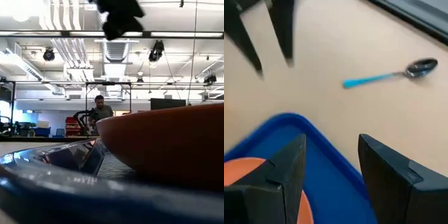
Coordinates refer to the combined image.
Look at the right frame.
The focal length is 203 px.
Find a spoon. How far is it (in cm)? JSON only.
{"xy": [393, 76], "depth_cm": 46.2}
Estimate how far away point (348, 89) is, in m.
0.46
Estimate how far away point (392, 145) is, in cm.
39.0
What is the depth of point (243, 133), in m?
0.46
